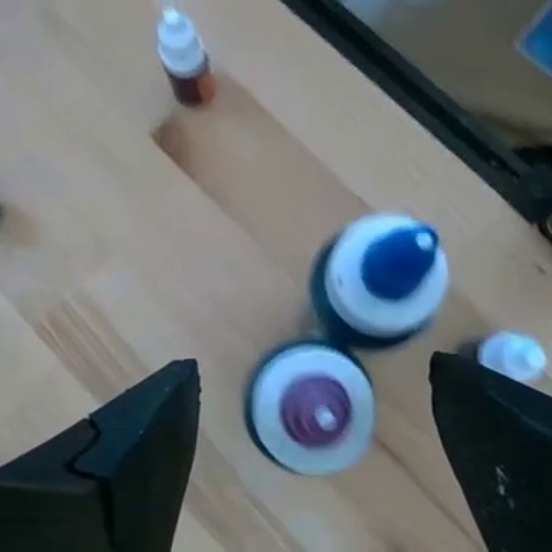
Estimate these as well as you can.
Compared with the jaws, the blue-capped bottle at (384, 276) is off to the right.
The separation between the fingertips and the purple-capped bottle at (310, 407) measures 22 millimeters.
